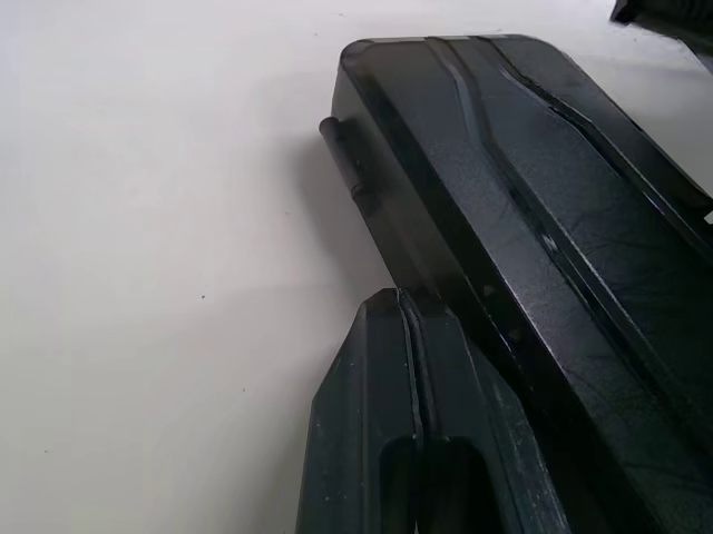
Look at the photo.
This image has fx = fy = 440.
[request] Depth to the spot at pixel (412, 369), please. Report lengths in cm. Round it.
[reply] 6 cm, roughly.
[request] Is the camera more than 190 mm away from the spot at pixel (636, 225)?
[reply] no
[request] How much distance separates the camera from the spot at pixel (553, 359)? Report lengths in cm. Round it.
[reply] Approximately 7 cm.
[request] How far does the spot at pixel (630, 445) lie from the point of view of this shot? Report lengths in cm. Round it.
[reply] It's about 7 cm away.
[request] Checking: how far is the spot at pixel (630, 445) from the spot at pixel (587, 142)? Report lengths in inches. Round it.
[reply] I'd say 3 in.
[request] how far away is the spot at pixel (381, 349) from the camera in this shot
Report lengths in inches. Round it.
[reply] I'd estimate 3 in.
